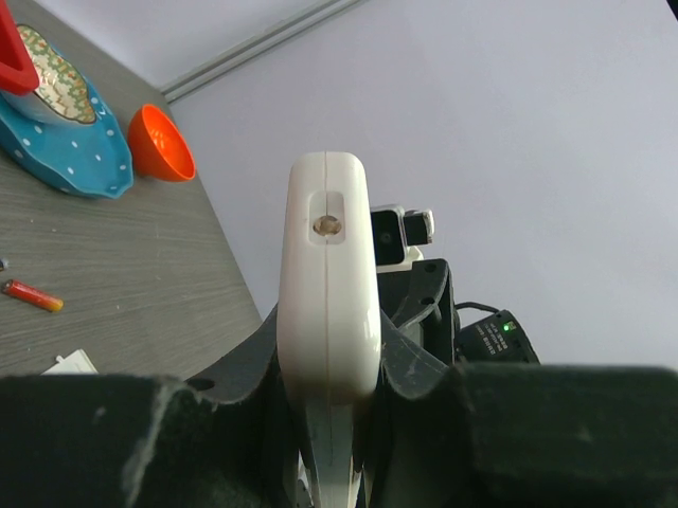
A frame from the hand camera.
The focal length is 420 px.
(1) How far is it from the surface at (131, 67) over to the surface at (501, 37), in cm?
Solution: Approximately 68.4 centimetres.
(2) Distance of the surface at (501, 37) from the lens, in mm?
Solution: 768 millimetres.
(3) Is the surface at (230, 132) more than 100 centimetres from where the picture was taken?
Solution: no
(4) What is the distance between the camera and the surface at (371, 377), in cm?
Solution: Roughly 7.4 centimetres from the viewpoint.
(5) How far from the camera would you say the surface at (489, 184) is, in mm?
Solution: Roughly 761 millimetres from the viewpoint.
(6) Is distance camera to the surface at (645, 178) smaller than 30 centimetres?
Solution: no
